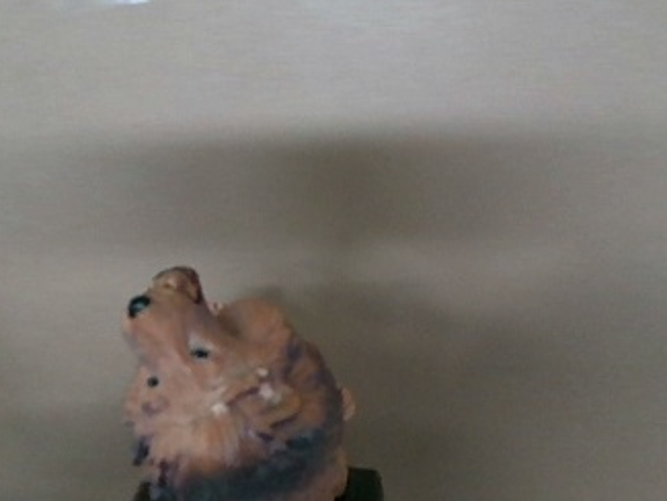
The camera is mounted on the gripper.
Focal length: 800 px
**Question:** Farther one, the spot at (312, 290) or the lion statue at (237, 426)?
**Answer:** the spot at (312, 290)

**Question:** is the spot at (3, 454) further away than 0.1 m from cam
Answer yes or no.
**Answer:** yes

